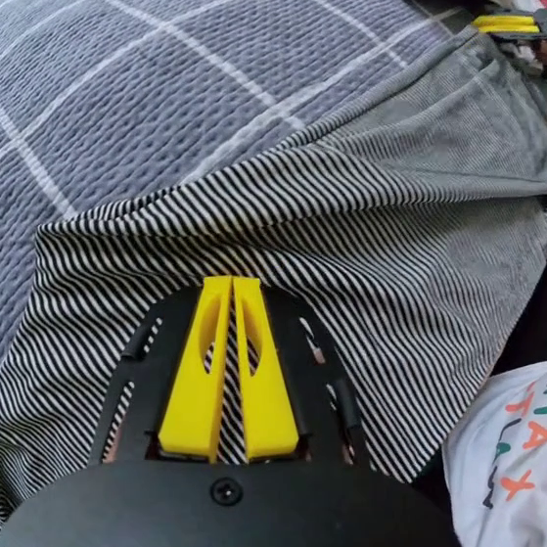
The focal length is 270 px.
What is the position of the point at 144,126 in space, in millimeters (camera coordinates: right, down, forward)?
(-103, -124, 194)

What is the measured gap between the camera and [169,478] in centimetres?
4.4

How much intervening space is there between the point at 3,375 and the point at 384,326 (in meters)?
0.30

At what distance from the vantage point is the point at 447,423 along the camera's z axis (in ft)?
0.63

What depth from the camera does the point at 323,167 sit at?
187 mm

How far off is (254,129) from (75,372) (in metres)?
0.23

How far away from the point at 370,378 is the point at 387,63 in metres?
0.33

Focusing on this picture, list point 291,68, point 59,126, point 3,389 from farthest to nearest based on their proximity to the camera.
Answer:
point 291,68 > point 59,126 > point 3,389

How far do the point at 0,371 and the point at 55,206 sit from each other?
0.478 ft

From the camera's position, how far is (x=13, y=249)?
16.1 cm

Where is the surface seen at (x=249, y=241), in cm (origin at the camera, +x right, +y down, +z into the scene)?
(-1.6, -2.1, 17.8)

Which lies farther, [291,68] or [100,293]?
[291,68]

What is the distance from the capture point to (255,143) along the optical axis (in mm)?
208

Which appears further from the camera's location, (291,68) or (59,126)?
(291,68)

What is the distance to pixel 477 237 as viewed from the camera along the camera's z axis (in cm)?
21.6

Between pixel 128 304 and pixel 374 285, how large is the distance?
0.17 m

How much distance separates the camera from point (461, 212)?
8.70 inches

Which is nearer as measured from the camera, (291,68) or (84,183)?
(84,183)

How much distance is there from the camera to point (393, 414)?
18.8 centimetres

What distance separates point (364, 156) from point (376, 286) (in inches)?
4.05

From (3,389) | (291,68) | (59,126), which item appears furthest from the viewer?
(291,68)

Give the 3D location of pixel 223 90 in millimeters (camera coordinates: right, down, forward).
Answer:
(-39, -162, 210)

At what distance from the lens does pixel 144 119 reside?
0.19 metres
